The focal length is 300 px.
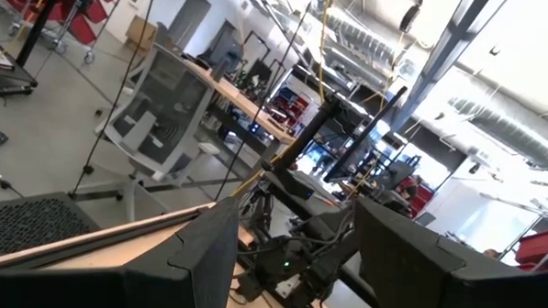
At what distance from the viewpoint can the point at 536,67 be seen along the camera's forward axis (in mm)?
2766

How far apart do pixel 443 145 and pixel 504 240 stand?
1.47 meters

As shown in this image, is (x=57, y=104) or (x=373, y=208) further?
(x=57, y=104)

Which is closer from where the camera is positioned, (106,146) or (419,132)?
(106,146)

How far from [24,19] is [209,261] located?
383.1 cm

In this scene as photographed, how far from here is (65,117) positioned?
2.45m

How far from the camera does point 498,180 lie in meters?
4.02

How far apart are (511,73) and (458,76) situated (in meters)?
0.50

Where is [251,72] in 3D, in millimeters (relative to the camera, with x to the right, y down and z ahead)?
(-348, -1276, 4699)

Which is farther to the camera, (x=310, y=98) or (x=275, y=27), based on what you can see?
(x=275, y=27)

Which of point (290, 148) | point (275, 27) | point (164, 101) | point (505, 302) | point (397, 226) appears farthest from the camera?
point (275, 27)

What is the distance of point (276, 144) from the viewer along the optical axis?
2.60 m

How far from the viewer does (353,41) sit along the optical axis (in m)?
4.45

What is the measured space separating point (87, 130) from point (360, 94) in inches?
147.63

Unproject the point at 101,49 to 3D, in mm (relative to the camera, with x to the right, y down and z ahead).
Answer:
(-2411, -1468, 4129)

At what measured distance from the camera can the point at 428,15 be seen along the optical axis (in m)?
3.24

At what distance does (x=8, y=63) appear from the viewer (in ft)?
7.49

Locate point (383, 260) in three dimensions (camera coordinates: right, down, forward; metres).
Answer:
(0.031, 0.030, 0.082)

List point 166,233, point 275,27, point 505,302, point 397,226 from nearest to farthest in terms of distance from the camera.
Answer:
point 505,302 < point 397,226 < point 166,233 < point 275,27

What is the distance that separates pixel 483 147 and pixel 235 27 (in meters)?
4.02

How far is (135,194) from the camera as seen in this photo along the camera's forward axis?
6.642ft

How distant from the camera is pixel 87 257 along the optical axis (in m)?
0.51

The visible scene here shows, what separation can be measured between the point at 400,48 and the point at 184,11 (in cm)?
327.8
